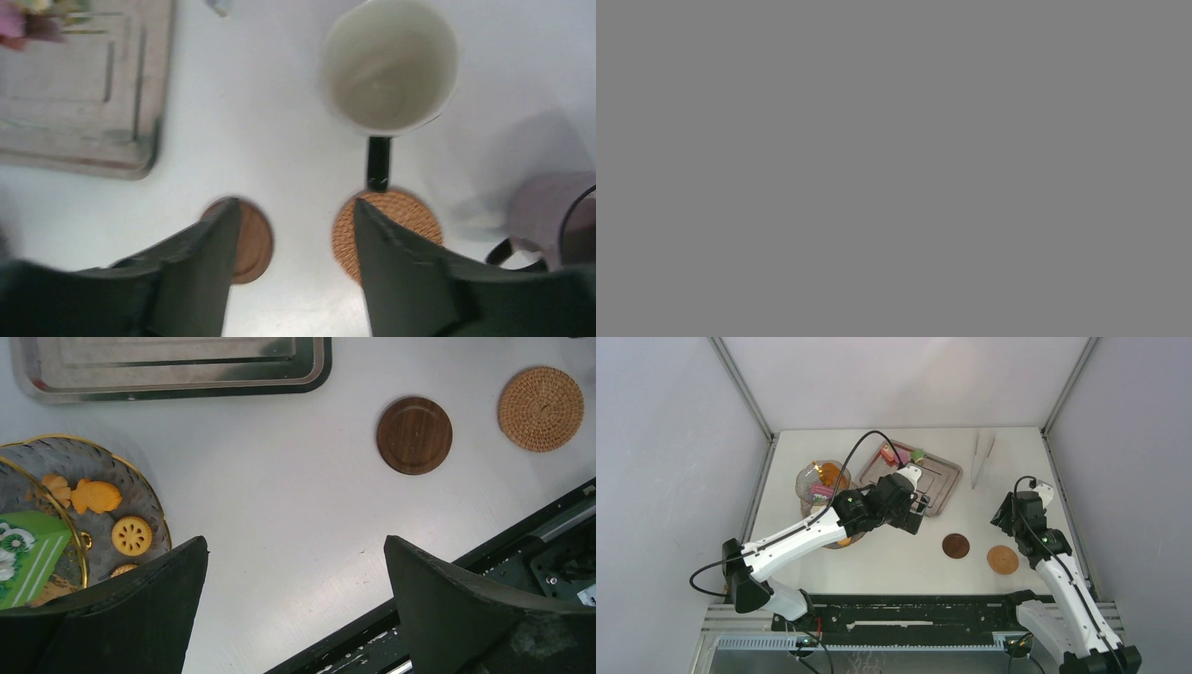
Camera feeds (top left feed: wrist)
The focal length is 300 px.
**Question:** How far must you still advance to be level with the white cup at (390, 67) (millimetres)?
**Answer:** 161 millimetres

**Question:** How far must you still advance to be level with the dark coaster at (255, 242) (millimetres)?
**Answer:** 56 millimetres

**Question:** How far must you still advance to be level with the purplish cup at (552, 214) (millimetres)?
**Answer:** 15 millimetres

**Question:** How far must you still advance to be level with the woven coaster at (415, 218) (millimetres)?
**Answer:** 55 millimetres

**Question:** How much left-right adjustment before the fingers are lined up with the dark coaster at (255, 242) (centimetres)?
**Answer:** Left 4.5 centimetres

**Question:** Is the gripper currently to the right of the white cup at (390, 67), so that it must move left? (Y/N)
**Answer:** N

